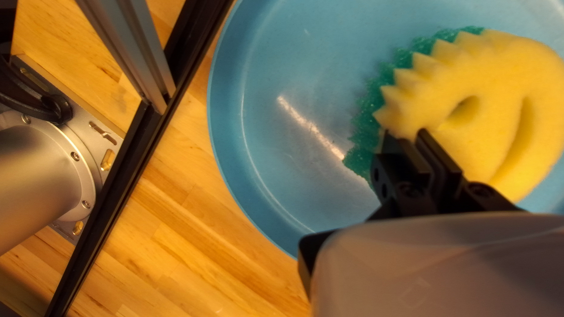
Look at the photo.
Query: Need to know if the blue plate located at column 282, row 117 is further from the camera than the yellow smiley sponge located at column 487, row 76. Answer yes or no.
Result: yes
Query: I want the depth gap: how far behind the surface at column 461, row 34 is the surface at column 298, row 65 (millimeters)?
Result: 59 millimeters
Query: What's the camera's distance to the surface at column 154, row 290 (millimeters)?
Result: 376 millimeters
